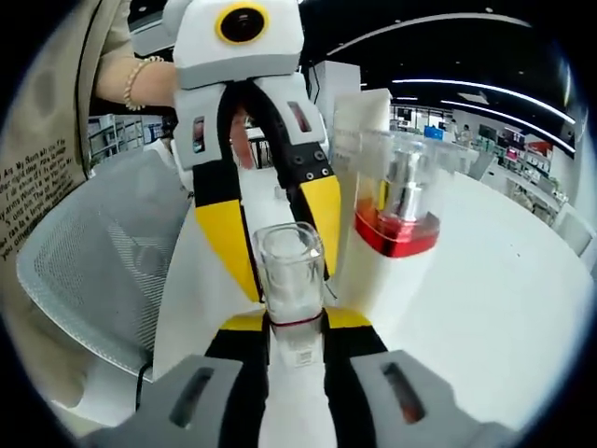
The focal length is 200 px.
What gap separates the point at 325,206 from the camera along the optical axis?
92mm

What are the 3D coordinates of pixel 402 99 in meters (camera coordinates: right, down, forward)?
(3.011, -3.528, 4.120)

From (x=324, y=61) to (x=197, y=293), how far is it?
4.985 m

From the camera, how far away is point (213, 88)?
0.304 ft

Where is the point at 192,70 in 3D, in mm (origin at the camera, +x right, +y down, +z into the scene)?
(-60, -88, 75)

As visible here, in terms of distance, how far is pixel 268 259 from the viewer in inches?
2.90

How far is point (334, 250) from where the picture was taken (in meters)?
0.092

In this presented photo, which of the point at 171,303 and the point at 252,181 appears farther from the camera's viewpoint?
the point at 252,181

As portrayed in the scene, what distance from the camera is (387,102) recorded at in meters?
0.075

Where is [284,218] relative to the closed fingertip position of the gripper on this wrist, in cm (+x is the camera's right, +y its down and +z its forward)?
(-3.1, -6.5, 22.2)

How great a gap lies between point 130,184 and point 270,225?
11.27 inches

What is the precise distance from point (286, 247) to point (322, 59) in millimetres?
5160

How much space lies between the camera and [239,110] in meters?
0.121

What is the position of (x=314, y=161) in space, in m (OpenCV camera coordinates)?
(0.009, -0.031, 0.095)

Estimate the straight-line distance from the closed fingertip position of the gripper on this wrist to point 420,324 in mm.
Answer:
124

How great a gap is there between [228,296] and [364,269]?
0.165 metres

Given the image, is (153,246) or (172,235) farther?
(172,235)

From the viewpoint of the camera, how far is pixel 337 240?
0.092m

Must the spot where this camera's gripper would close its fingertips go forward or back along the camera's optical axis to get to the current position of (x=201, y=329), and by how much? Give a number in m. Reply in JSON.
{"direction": "forward", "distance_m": 0.029}

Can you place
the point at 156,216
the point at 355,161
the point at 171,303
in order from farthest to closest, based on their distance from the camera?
the point at 156,216 → the point at 171,303 → the point at 355,161

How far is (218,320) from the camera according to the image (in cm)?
16.8

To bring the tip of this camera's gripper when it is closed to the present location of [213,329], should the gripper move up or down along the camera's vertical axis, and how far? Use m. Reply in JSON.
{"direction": "down", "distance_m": 0.047}

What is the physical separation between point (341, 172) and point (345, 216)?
0.093ft

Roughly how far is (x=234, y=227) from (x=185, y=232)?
292mm

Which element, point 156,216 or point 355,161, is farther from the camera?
point 156,216

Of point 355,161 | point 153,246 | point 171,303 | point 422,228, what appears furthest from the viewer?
point 153,246

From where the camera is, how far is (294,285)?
3.04 inches
